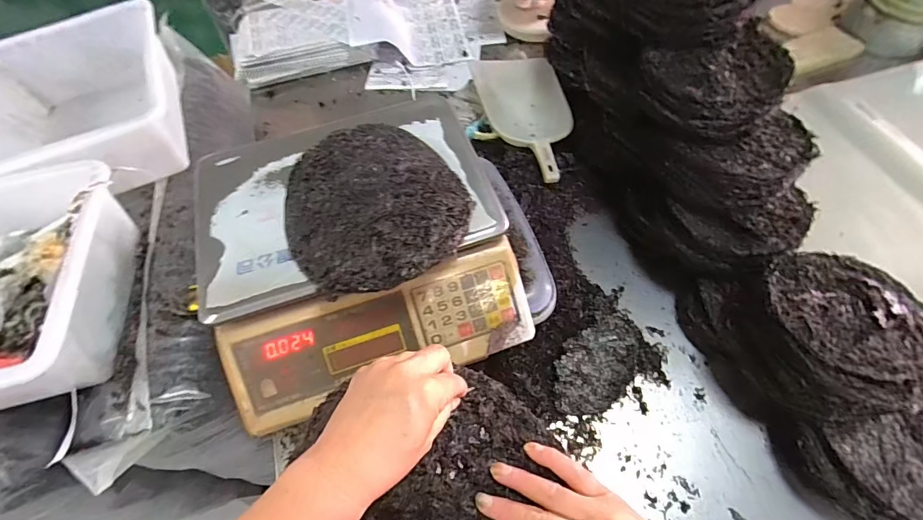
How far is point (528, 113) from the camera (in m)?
0.816
